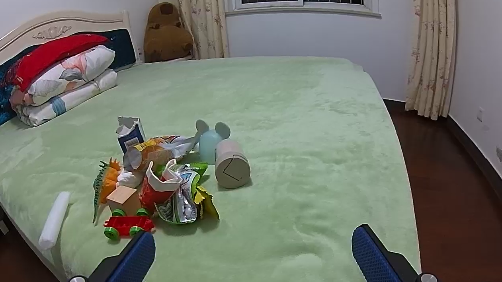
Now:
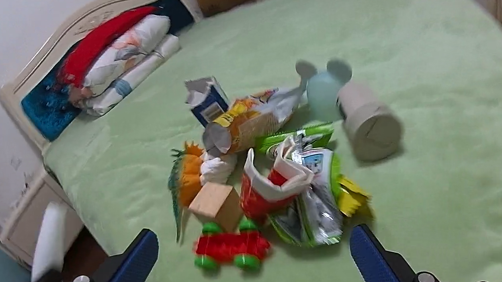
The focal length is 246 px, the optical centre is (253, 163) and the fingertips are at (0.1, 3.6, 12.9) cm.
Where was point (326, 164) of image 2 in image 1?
[191, 178]
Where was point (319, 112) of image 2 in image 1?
[204, 157]
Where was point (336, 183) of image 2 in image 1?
[194, 187]
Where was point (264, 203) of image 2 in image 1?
[154, 193]
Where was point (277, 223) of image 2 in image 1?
[160, 210]
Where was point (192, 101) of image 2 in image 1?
[120, 132]
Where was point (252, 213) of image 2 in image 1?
[146, 203]
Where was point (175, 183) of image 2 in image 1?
[99, 183]
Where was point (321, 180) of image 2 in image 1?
[187, 186]
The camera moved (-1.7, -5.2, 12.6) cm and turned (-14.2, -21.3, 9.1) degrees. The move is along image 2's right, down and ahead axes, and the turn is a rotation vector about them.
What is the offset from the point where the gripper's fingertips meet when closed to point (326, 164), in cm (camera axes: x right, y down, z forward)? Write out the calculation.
Match in image 1: (191, 178)
Lens distortion: small
Without the rotation = (191, 178) rotated by (14.2, 21.3, -9.1) degrees = (282, 119)
Shift in y = 119 - 164 = -45 px
Pixels from centre = 119 - 163 = -44 px
Depth = (focal length * move down - pixels from centre * move ahead) / shift = (246 * (-5.2) - (-44) * 12.6) / (-45) = (-1279.2 - (-554.4)) / (-45) = -724.8 / (-45) = 16.1 cm
Right of the camera = (x - centre x) * depth / focal length = (326 - 253) * 16.1 / 246 = 4.8 cm
Down from the camera = (y - centre y) * depth / focal length = (164 - 163) * 16.1 / 246 = 0.1 cm
Offset = (right, down, depth) - fingertips = (4.8, 0.1, 16.1) - (0.1, 3.6, 12.9) = (4.7, -3.5, 3.2) cm
Would closing now pinch that exact spot? no
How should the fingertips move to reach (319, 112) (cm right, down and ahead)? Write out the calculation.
Match in image 1: (204, 157)
Lens distortion: too large to triangulate
Estimated depth ~ 27.9 cm
Right of the camera ~ 7.8 cm
Down from the camera ~ -6.1 cm
Offset = (right, down, depth) - fingertips = (7.8, -6.1, 27.9) - (0.1, 3.6, 12.9) = (7.7, -9.7, 15.0) cm
Would closing now pinch that exact spot? no
